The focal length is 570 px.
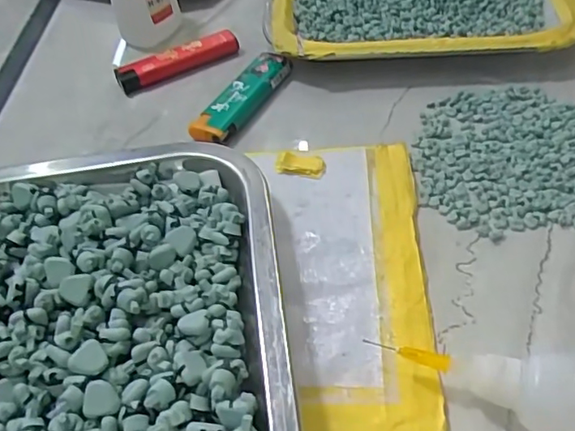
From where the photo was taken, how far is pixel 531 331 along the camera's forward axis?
0.222 metres

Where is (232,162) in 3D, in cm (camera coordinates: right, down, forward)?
(-2.6, -2.5, 27.3)

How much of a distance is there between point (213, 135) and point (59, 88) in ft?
0.454

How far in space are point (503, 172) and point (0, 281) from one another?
23.1cm

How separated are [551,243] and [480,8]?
19.2 cm

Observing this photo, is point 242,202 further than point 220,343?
Yes

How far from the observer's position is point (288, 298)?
235 millimetres

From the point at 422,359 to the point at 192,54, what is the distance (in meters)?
0.246

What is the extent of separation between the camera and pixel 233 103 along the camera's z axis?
0.322 metres

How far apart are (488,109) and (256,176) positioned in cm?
13.9

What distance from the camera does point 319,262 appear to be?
24.9 cm

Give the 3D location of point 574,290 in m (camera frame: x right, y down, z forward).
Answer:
(0.117, 0.031, 0.234)

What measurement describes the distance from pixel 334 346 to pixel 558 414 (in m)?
0.079

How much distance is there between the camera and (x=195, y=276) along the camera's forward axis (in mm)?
228

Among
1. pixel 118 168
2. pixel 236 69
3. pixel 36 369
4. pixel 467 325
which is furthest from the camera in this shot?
pixel 236 69

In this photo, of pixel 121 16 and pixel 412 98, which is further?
pixel 121 16

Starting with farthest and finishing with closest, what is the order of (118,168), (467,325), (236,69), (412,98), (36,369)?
1. (236,69)
2. (412,98)
3. (118,168)
4. (467,325)
5. (36,369)

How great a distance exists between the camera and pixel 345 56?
330 millimetres

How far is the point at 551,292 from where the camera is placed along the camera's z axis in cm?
23.3

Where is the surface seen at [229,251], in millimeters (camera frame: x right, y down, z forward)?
(-24, 15, 238)

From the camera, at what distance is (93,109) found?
35.7 cm

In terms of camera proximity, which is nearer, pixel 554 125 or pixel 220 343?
pixel 220 343

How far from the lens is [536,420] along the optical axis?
0.187 meters
